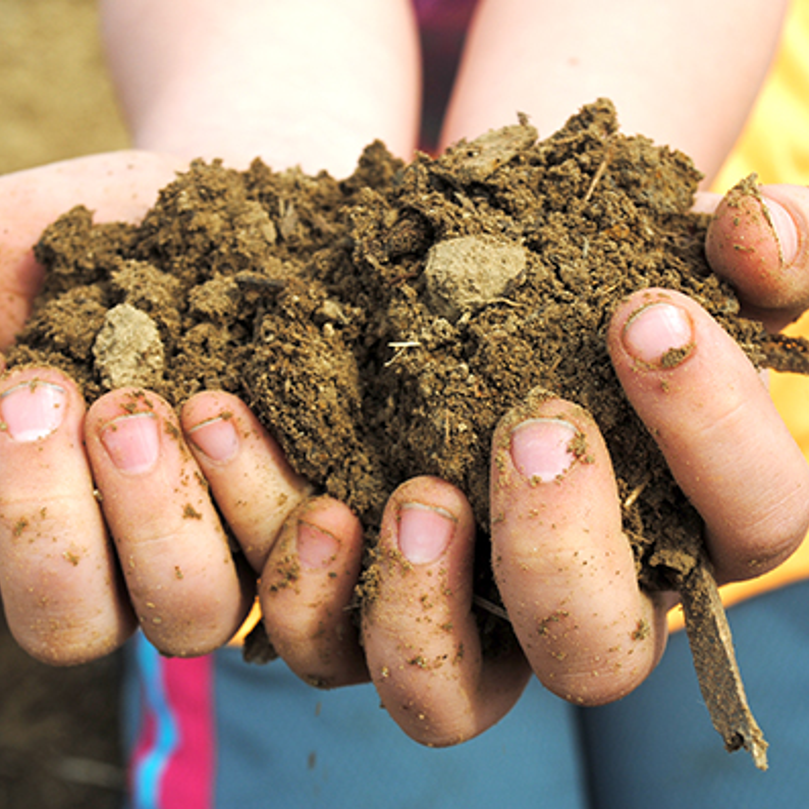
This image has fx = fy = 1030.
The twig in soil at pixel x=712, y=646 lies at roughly 130 millimeters from the camera.
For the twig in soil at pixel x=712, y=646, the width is 5 millimeters.
